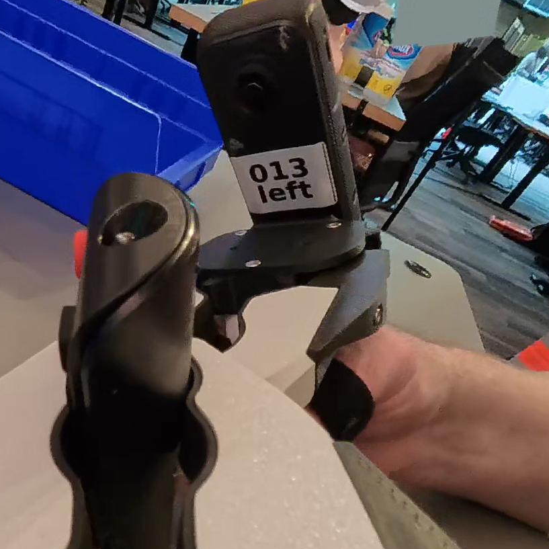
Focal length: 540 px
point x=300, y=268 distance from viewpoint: 20.9 cm
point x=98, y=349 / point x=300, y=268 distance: 13.4 cm
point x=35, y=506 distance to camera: 6.8 cm
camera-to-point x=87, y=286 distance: 8.4 cm
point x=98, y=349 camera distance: 8.0 cm
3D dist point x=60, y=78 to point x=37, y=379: 33.2 cm
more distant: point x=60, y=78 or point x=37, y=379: point x=60, y=78
